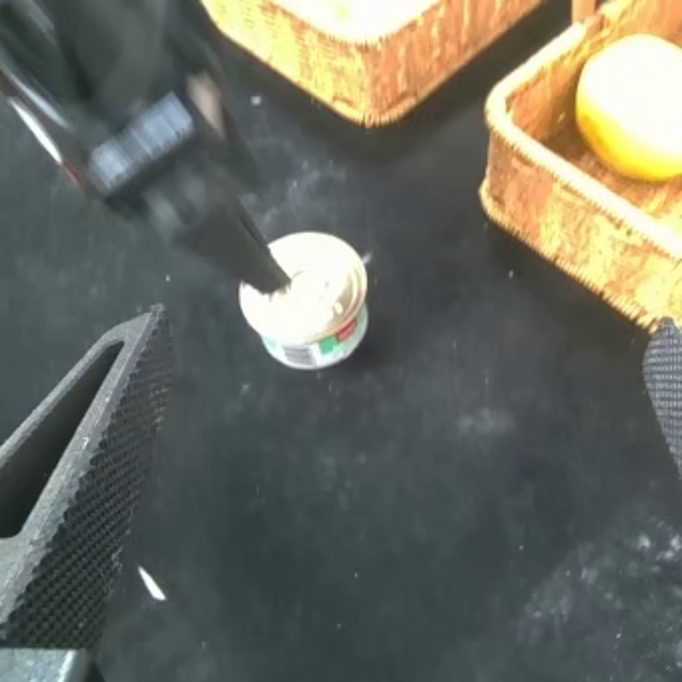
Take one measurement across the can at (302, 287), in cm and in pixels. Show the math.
Real span: about 7.2 cm
Edges: (300, 233), (306, 367)
Span in pixels = sqrt((306 - 300)^2 + (367 - 233)^2) = 134 px
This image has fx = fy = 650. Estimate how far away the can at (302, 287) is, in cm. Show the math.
Distance from the camera = focal length * real span / span in pixels = 650 * 7.2 / 134 = 34.9 cm
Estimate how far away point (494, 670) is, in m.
0.278
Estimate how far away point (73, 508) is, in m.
0.084
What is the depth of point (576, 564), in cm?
29.3
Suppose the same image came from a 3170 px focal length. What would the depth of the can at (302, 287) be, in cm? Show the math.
Distance from the camera = focal length * real span / span in pixels = 3170 * 7.2 / 134 = 170.3 cm
